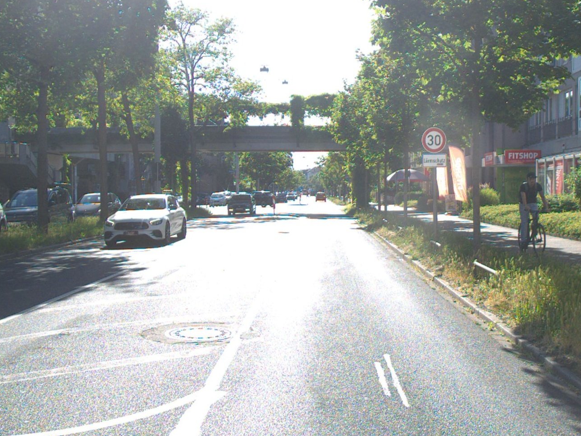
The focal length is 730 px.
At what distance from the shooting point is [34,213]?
28156mm

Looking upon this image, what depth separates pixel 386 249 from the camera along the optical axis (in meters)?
21.4

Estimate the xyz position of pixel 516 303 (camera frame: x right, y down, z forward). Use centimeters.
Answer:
(298, 108, 945)

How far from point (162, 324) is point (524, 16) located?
752 cm

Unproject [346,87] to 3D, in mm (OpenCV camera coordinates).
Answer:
(3080, -6845, 39586)

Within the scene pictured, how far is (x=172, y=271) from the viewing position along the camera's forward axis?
47.5ft

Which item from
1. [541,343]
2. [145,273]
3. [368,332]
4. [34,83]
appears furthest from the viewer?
[34,83]

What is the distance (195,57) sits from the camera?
158ft

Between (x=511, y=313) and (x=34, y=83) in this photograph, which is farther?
(x=34, y=83)

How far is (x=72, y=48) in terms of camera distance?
76.5 ft

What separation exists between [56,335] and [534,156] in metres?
35.2

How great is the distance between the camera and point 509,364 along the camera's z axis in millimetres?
6876

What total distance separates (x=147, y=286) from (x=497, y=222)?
19.9 m

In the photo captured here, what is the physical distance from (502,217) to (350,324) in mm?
21313

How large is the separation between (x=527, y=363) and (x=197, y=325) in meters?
3.78

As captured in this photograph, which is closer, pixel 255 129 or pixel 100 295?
pixel 100 295

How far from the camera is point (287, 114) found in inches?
2367

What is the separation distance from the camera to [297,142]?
55677 mm

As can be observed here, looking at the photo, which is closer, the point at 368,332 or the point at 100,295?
the point at 368,332

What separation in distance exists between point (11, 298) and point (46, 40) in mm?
12911

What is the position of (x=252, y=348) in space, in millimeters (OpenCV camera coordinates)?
(-376, 1249, 7347)

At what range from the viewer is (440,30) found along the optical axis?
1241cm

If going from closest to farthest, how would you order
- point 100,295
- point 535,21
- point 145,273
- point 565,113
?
1. point 100,295
2. point 535,21
3. point 145,273
4. point 565,113
